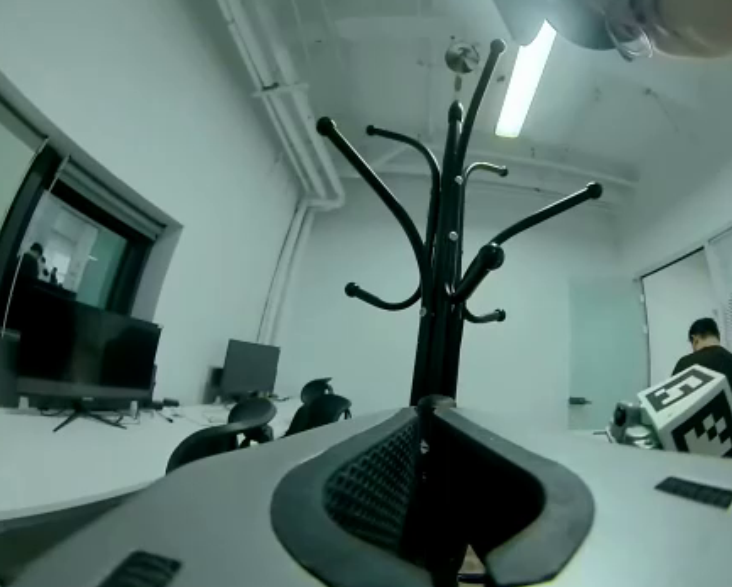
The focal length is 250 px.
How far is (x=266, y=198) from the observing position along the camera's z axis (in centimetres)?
230.7

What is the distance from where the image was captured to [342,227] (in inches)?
116.99

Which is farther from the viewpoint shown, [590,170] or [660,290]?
[590,170]

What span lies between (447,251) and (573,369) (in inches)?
111.99

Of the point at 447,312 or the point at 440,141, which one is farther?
the point at 440,141

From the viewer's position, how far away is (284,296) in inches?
108.55

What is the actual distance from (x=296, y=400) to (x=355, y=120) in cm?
305.7

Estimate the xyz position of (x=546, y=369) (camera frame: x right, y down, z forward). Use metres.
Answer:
(1.826, 0.820, 2.152)

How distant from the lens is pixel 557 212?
24.8cm

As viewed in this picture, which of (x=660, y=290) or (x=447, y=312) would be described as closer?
(x=447, y=312)

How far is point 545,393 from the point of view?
6.890ft

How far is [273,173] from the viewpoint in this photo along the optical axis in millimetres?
2303

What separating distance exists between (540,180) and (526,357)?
2166mm

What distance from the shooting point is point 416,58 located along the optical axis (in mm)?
1765

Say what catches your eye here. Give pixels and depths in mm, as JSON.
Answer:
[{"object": "strip light", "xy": [531, 76], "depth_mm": 1062}]

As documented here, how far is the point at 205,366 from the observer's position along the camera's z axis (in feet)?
6.098

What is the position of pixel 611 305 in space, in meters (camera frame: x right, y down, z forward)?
(2.788, 0.162, 2.100)

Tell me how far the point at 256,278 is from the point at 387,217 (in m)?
1.556
